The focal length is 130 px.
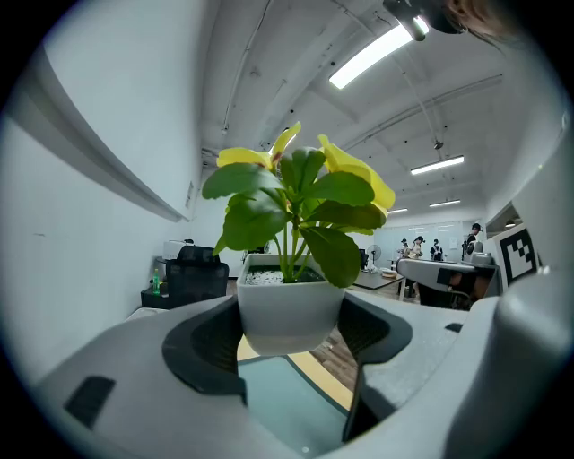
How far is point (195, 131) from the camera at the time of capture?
1812 mm

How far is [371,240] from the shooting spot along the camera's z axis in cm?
721.2

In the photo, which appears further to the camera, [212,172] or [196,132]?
[212,172]

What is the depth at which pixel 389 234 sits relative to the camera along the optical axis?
6.26 meters

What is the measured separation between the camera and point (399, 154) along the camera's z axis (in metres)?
2.90

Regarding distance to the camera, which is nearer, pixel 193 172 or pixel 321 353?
pixel 321 353

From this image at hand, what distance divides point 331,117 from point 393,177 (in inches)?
139.81

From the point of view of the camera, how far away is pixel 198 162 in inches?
105.71

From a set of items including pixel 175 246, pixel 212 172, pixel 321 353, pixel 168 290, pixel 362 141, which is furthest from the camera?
pixel 212 172

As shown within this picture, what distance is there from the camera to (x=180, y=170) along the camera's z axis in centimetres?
172.2

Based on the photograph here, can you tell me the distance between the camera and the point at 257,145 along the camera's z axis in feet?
9.06

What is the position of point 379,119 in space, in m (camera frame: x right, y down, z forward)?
(1.757, -2.097, 1.908)

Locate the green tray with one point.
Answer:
[279, 395]

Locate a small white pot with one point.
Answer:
(289, 306)

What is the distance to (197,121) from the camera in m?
1.71

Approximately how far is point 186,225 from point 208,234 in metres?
0.66

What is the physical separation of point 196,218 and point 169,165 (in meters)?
2.31

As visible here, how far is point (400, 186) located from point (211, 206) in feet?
22.68

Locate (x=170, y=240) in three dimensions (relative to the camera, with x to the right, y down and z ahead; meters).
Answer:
(-2.163, 0.227, 2.053)
